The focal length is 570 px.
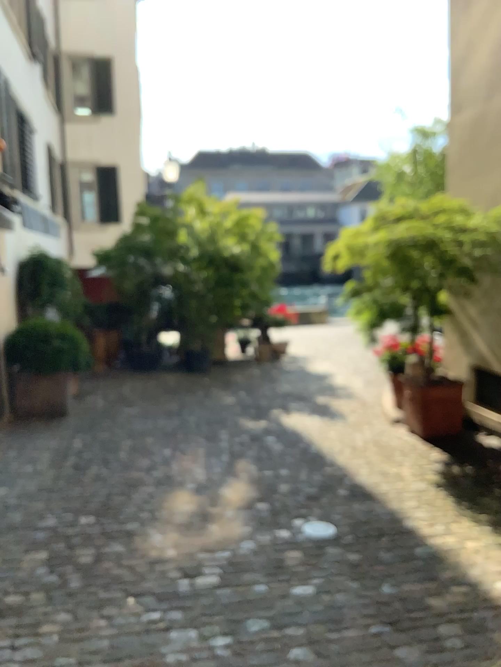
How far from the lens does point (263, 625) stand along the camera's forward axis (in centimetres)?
242

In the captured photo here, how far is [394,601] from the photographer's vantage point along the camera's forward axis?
261 cm

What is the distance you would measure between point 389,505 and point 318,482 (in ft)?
2.17

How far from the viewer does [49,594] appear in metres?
2.71

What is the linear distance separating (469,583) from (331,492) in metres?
1.37

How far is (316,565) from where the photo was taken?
116 inches

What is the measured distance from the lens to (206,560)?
3.03 meters

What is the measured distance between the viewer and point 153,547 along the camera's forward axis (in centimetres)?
319

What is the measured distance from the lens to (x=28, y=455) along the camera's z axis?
16.2 ft

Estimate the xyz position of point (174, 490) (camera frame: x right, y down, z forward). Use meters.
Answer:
(-0.56, 1.16, 4.13)

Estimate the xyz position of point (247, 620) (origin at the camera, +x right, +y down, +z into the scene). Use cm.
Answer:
(-2, 126, 246)

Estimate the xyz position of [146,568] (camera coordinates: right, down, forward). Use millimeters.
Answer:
(-547, 1230, 2941)

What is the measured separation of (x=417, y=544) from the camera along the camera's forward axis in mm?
3191

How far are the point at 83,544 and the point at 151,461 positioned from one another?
1607 mm

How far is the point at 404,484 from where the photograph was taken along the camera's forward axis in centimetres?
413
